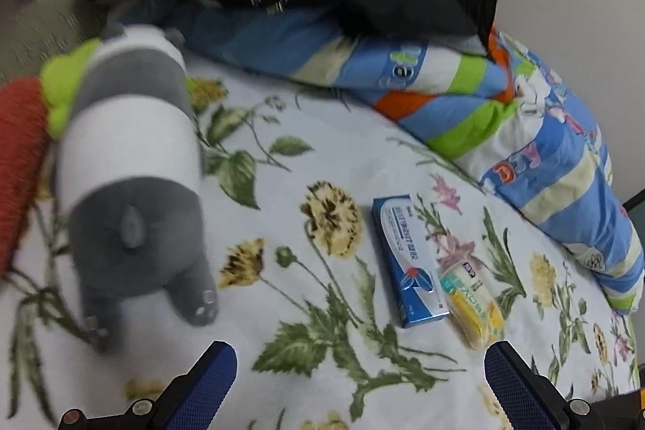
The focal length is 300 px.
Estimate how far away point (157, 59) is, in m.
0.146
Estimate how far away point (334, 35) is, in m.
0.308
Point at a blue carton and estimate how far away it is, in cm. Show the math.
Position in the image: (411, 265)
Endpoints: (386, 264), (429, 253)
Apparent size = sqrt((429 - 386)^2 + (264 - 253)^2) = 44 px
True size ≈ 4.6 cm
Distance from the camera = focal length * true size / apparent size = 300 * 4.6 / 44 = 31.4 cm
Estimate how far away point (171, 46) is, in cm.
16.1
